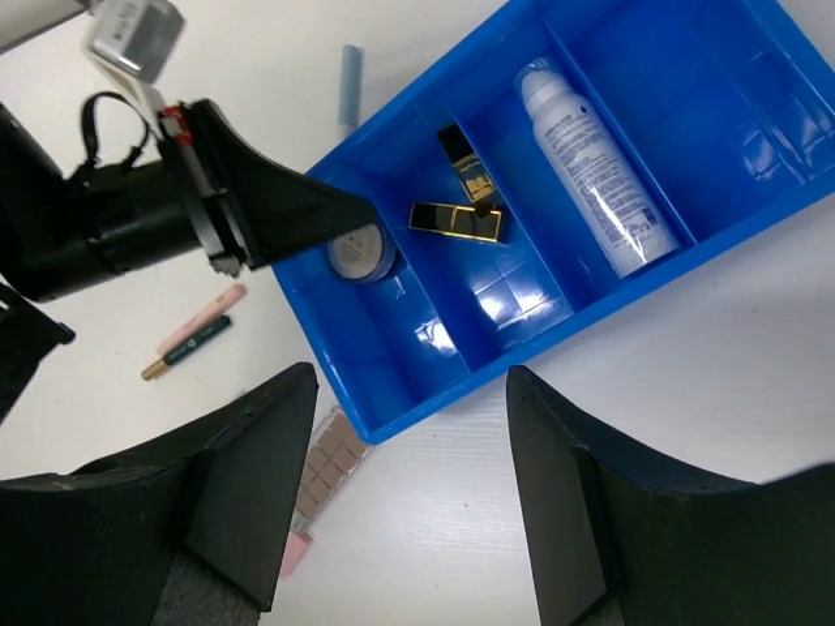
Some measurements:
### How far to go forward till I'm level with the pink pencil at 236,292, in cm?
About 25.6 cm, forward only.

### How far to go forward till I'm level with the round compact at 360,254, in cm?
About 22.4 cm, forward only.

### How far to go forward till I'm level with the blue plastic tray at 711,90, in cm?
About 25.6 cm, forward only.

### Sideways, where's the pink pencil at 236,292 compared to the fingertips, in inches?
7.3 in to the left to line up with the pink pencil at 236,292.

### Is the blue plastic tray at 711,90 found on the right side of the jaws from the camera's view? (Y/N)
Y.

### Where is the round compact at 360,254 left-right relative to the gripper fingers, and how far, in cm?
Estimate: 5.2 cm to the left.

